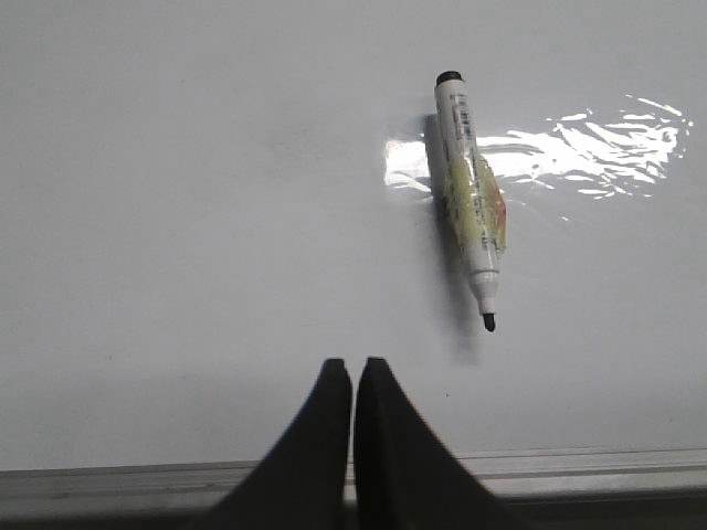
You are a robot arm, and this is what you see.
**Looking at this photo, what's the depth of the uncapped white marker seen at (x=470, y=193)?**
9.8 inches

**What depth would a depth sensor at the camera report for the point at (x=672, y=32)?**
12.4 inches

**How far off is the whiteboard seen at (x=200, y=221) from whoever took this picture?**
10.6 inches

**Estimate the real-world distance between the uncapped white marker seen at (x=470, y=193) and the whiteboard seen at (x=200, y=221).**
5.1 inches

